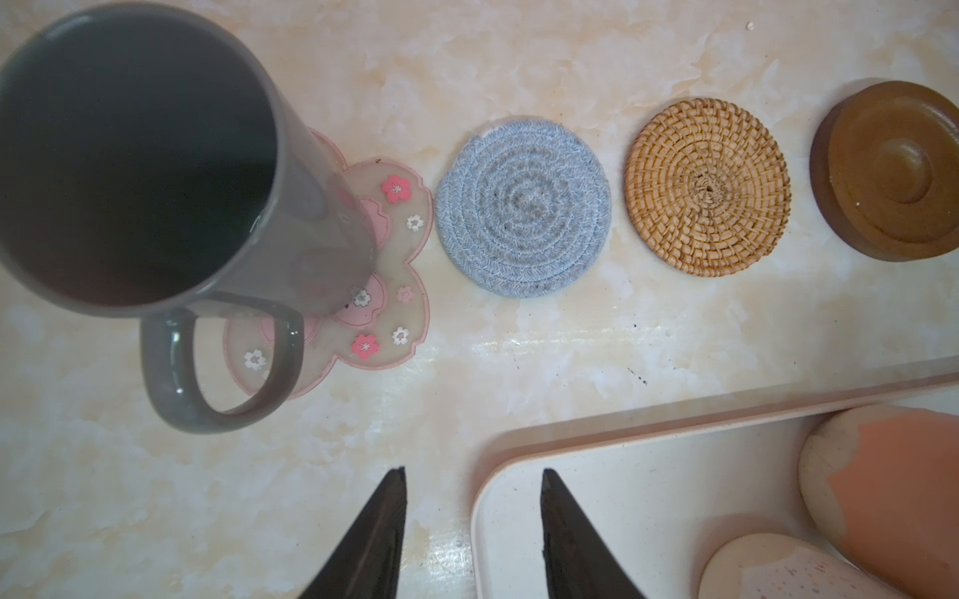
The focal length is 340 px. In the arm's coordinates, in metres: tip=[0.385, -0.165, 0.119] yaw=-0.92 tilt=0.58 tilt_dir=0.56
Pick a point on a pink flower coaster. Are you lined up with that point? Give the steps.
Pink flower coaster: at (393, 259)
Where the gripper would land: (464, 405)
Error right in the image ≈ -0.043 m
Error up in the image ≈ 0.083 m
Image right, in the arm's axes = (cos(yaw), sin(yaw)) = (cos(-0.92), sin(-0.92)) = (0.606, -0.796)
Image up, in the arm's axes = (-sin(yaw), cos(yaw)) = (0.796, 0.606)
Move = error right × image right + error up × image up = -0.043 × (0.606, -0.796) + 0.083 × (0.796, 0.606) = (0.040, 0.085) m
Target = tip + move = (0.385, -0.165) + (0.040, 0.085) = (0.425, -0.080) m
Length of the move = √(0.040² + 0.085²) = 0.094 m
Lined up (within 0.02 m)? 0.094 ≥ 0.02, so no
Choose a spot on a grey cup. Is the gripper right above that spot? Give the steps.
Grey cup: at (139, 155)
Where the gripper would land: (464, 405)
Error right in the image ≈ -0.121 m
Error up in the image ≈ 0.101 m
Image right, in the arm's axes = (cos(yaw), sin(yaw)) = (cos(-0.92), sin(-0.92)) = (0.606, -0.796)
Image up, in the arm's axes = (-sin(yaw), cos(yaw)) = (0.796, 0.606)
Move = error right × image right + error up × image up = -0.121 × (0.606, -0.796) + 0.101 × (0.796, 0.606) = (0.007, 0.158) m
Target = tip + move = (0.385, -0.165) + (0.007, 0.158) = (0.392, -0.007) m
Length of the move = √(0.007² + 0.158²) = 0.158 m
Lined up (within 0.02 m)? 0.158 ≥ 0.02, so no
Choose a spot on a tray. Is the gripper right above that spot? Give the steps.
Tray: at (623, 430)
Where the gripper would land: (464, 405)
Error right in the image ≈ 0.096 m
Error up in the image ≈ -0.016 m
Image right, in the arm's axes = (cos(yaw), sin(yaw)) = (cos(-0.92), sin(-0.92)) = (0.606, -0.796)
Image up, in the arm's axes = (-sin(yaw), cos(yaw)) = (0.796, 0.606)
Move = error right × image right + error up × image up = 0.096 × (0.606, -0.796) + (-0.016) × (0.796, 0.606) = (0.045, -0.086) m
Target = tip + move = (0.385, -0.165) + (0.045, -0.086) = (0.430, -0.251) m
Length of the move = √(0.045² + (-0.086)²) = 0.097 m
Lined up (within 0.02 m)? 0.097 ≥ 0.02, so no
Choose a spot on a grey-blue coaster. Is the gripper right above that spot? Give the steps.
Grey-blue coaster: at (521, 207)
Where the gripper would land: (464, 405)
Error right in the image ≈ 0.036 m
Error up in the image ≈ 0.111 m
Image right, in the arm's axes = (cos(yaw), sin(yaw)) = (cos(-0.92), sin(-0.92)) = (0.606, -0.796)
Image up, in the arm's axes = (-sin(yaw), cos(yaw)) = (0.796, 0.606)
Move = error right × image right + error up × image up = 0.036 × (0.606, -0.796) + 0.111 × (0.796, 0.606) = (0.110, 0.039) m
Target = tip + move = (0.385, -0.165) + (0.110, 0.039) = (0.495, -0.126) m
Length of the move = √(0.110² + 0.039²) = 0.117 m
Lined up (within 0.02 m)? 0.117 ≥ 0.02, so no
